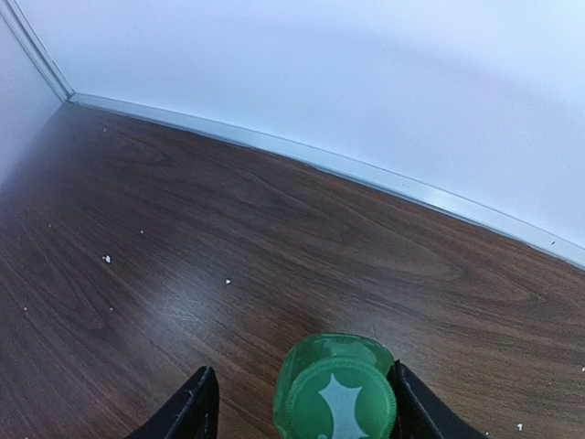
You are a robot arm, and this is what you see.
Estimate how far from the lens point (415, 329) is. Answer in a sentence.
Point (415, 329) lies at roughly 22.2 centimetres from the camera.
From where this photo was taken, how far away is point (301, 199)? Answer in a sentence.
In camera coordinates, point (301, 199) has a depth of 28.9 centimetres.
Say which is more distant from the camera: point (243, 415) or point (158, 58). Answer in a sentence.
Between point (243, 415) and point (158, 58), the object deeper in the scene is point (158, 58).
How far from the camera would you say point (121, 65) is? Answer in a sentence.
Measured from the camera, point (121, 65) is 34.3 centimetres away.
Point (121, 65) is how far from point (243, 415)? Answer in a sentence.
Point (243, 415) and point (121, 65) sit about 43.5 centimetres from each other.
